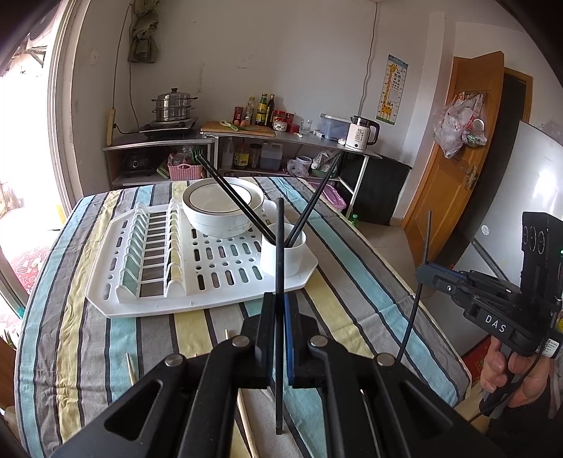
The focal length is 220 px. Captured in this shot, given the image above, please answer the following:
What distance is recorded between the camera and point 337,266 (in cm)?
39.9

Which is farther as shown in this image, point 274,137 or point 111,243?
point 274,137

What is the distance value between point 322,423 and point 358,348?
0.399ft

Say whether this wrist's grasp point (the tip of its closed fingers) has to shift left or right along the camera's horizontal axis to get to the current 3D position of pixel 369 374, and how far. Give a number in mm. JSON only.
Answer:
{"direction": "right", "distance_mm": 34}

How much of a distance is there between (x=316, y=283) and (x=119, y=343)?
0.320 meters

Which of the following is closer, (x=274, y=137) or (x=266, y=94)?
(x=274, y=137)

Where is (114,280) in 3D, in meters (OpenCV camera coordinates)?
(-0.262, 0.061, 0.269)

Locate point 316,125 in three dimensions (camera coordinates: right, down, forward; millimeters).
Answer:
(307, -936, 1544)

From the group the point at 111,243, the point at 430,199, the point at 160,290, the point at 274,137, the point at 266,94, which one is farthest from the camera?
the point at 430,199

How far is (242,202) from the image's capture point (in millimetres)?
284

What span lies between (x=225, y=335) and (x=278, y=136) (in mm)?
1227

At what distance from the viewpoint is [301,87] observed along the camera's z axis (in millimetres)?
1337

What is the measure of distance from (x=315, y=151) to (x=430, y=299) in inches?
56.80

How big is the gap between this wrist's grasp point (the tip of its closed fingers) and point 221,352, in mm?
63

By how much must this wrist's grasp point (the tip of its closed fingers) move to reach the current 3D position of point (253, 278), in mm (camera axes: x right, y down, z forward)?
(-38, 22, 201)

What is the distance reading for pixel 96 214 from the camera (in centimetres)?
39.8

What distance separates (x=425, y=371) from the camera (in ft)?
0.765

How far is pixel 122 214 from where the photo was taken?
39.8 cm

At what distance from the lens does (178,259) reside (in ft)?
1.038

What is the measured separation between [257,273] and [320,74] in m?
1.676

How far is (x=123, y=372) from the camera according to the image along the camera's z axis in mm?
177

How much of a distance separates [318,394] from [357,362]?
0.195 meters

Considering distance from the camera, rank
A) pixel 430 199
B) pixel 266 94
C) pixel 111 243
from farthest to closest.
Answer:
pixel 430 199, pixel 266 94, pixel 111 243

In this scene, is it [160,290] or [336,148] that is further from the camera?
[336,148]

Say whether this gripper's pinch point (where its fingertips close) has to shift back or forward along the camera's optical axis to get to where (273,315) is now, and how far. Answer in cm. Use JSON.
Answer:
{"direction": "back", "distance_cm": 3.3}

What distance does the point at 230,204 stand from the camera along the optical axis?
1.346ft

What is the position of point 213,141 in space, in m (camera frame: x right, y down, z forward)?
(-0.363, -0.568, 1.087)
